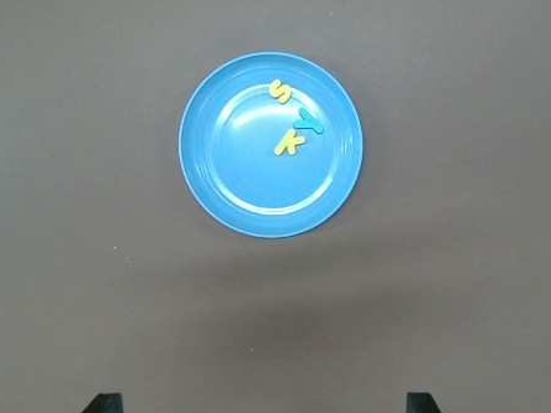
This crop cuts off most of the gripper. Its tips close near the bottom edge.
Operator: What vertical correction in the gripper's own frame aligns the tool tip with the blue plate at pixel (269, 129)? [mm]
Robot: 132 millimeters up
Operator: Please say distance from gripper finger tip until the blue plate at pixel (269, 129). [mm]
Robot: 399 millimeters
